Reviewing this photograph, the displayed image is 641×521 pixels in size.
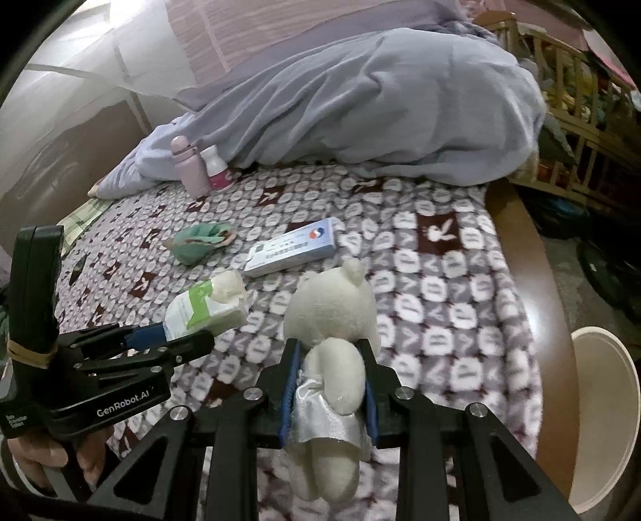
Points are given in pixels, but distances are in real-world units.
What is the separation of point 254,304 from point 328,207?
0.16 meters

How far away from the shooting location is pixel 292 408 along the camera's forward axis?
0.08 meters

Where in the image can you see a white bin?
[605,409]

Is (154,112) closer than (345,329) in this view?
No

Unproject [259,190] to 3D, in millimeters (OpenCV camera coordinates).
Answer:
(-122, -180, 443)

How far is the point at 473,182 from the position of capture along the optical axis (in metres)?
0.24

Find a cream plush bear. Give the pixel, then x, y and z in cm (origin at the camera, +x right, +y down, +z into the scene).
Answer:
[333, 321], at (0.5, 1.7, 11.4)

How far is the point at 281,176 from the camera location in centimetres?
44.2

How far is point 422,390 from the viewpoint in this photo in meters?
0.15

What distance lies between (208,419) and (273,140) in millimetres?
427

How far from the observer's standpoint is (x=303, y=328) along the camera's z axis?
0.388ft

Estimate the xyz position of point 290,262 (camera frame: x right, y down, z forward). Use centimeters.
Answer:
(-3.6, -2.4, 27.6)

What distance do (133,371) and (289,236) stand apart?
0.738ft

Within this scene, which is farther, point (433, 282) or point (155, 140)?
point (155, 140)

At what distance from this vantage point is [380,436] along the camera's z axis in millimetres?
63

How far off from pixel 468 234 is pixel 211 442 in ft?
0.85

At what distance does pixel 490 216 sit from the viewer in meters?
0.24

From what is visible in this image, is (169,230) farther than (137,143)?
No

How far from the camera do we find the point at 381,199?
0.30m
